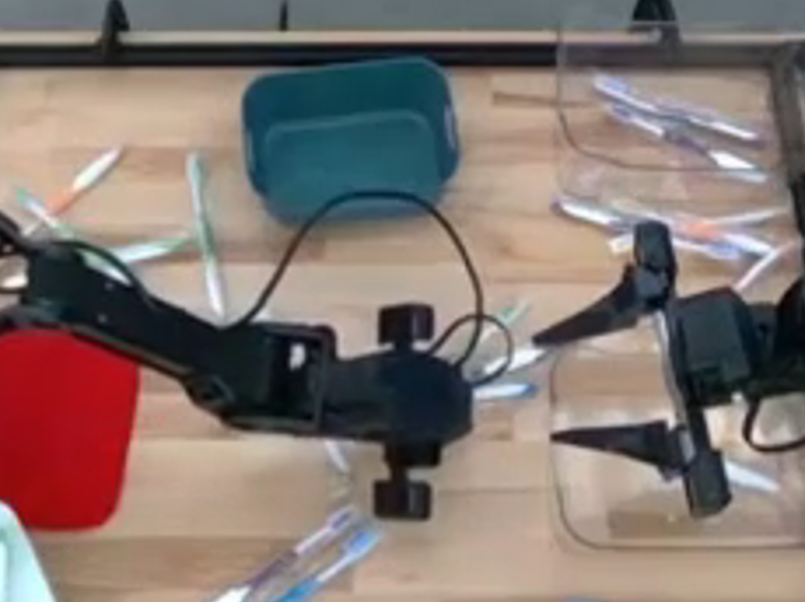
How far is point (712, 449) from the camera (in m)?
0.649
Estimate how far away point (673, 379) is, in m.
0.695
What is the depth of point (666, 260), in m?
0.697
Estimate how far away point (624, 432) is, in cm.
68.0
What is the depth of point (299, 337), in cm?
85.5
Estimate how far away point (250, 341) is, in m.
0.823
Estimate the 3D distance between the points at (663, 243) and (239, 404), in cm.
32.6
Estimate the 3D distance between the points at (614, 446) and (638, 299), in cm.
9.3
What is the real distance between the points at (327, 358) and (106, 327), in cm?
18.5
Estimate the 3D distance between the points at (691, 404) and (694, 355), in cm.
7.2
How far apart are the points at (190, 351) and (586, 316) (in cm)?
27.5
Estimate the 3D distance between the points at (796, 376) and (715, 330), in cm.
8.2
